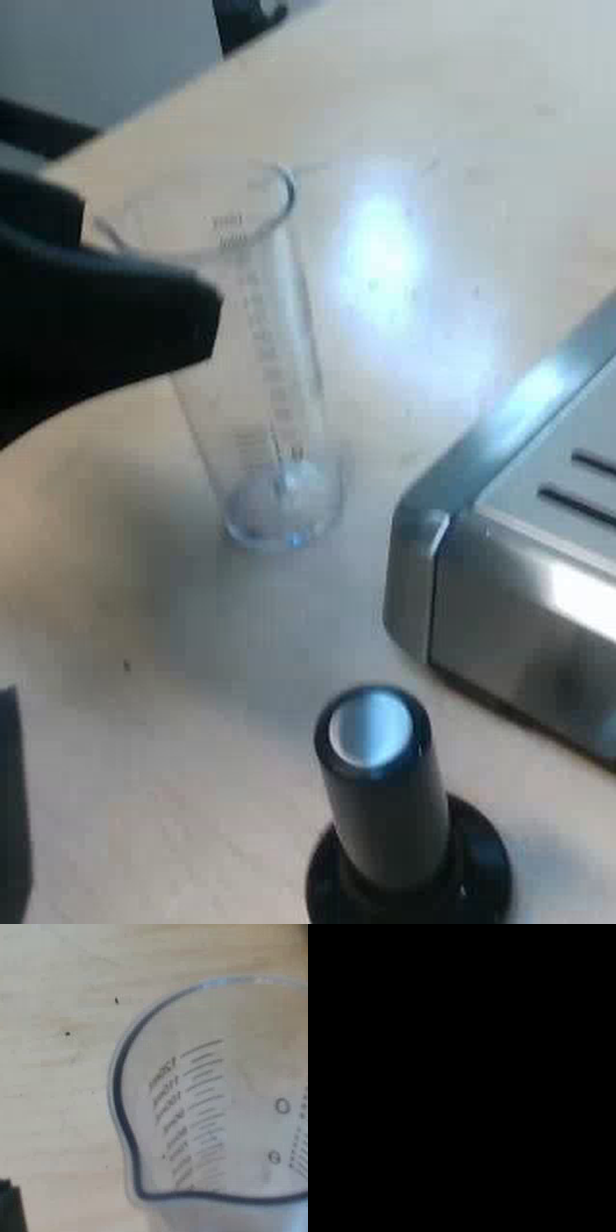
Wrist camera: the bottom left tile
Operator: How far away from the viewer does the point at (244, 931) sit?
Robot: 312 millimetres.
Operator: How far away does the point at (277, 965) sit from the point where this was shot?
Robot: Depth: 299 millimetres.
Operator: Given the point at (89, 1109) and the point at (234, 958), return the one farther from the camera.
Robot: the point at (234, 958)
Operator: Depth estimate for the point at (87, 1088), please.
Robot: About 266 millimetres.
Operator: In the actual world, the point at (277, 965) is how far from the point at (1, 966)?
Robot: It's about 117 millimetres.
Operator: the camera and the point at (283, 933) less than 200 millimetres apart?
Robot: nope
